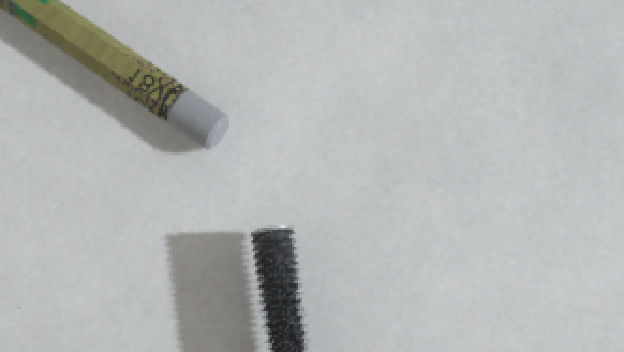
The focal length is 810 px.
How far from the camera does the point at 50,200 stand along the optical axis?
0.720ft

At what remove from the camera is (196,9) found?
22.9 centimetres

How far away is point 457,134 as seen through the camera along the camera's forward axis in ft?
0.72

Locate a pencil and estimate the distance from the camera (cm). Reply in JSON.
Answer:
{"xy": [33, 5], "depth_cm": 22.0}

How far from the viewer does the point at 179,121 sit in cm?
21.3

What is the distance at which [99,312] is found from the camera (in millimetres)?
213

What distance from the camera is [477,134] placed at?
0.722 ft

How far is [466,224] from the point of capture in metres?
0.21
